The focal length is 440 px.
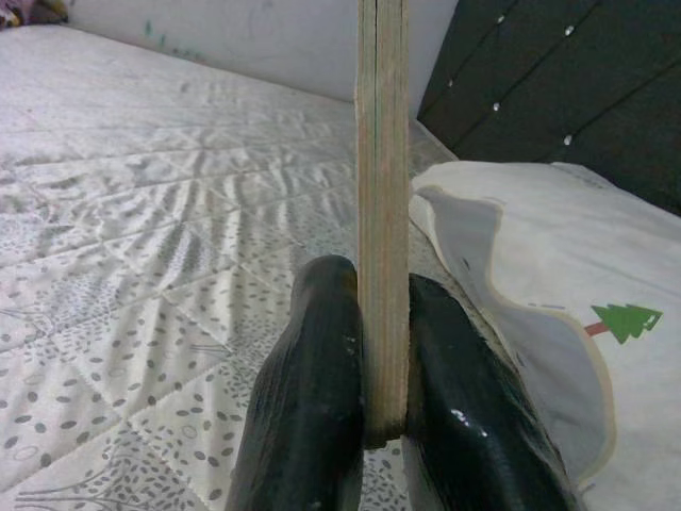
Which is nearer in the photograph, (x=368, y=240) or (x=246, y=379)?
(x=368, y=240)

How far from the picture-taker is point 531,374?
0.420 m

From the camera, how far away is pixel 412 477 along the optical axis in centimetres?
6.9

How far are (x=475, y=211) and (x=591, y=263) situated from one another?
0.173 meters

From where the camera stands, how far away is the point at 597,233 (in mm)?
454

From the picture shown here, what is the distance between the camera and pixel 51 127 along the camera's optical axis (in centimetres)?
63.9

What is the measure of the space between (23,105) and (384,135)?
2.636 ft

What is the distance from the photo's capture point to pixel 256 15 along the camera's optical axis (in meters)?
1.207

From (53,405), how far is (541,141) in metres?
0.884

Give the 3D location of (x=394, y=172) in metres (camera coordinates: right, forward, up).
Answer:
(0.009, 0.074, 0.014)

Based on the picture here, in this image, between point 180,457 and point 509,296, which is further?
point 509,296

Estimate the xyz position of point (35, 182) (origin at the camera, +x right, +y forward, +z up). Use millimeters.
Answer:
(-356, 506, 80)

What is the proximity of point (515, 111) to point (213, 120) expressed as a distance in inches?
25.14

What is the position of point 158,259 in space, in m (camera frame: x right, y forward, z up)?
(-0.191, 0.451, -0.007)

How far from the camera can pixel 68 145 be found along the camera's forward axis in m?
0.606

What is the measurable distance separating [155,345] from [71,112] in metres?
0.542

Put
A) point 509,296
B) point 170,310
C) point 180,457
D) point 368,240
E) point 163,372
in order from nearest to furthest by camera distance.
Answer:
point 368,240 < point 180,457 < point 163,372 < point 170,310 < point 509,296

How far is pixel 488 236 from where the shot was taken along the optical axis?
52.5cm

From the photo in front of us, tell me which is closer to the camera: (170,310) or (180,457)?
(180,457)

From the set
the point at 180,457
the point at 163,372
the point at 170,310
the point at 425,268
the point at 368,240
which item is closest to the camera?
the point at 368,240

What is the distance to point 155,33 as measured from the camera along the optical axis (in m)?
1.190

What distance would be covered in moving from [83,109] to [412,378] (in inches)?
32.92

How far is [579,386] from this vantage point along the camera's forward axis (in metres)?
0.370
